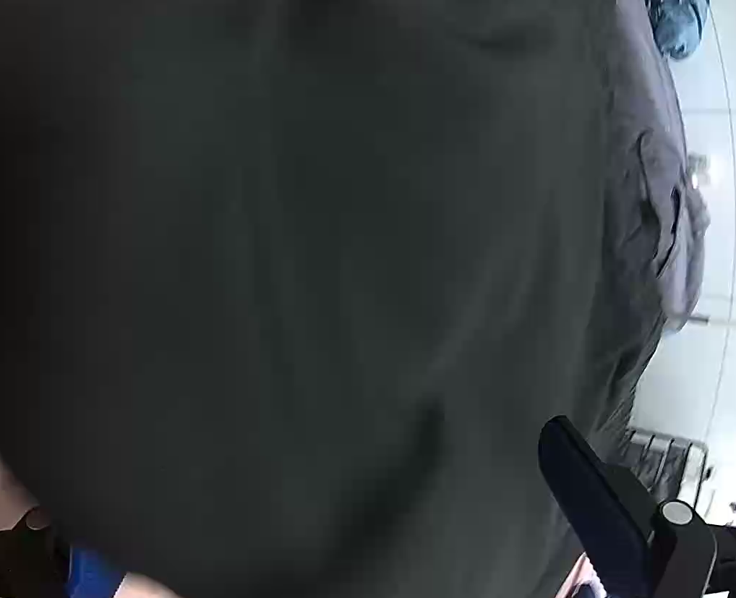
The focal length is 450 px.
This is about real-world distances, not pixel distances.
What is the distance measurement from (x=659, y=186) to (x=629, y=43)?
10.78 inches

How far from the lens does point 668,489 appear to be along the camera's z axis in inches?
40.70

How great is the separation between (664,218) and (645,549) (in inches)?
31.04

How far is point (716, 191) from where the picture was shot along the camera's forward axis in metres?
1.02

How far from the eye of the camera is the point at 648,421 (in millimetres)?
1424

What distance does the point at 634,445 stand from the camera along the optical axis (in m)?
1.28

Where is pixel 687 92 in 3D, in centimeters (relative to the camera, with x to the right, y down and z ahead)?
(96.5, -62.0, 97.9)

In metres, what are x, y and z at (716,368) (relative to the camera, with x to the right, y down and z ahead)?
(1.205, 0.241, 1.175)

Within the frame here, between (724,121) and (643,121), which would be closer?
(643,121)

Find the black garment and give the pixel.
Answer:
(220, 168)

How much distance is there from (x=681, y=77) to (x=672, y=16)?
0.705 feet

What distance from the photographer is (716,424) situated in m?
1.19

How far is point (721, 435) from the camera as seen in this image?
1177 millimetres

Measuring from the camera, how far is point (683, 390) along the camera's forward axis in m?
1.29

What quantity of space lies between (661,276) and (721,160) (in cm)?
69.7

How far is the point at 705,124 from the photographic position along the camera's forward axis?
0.97 meters
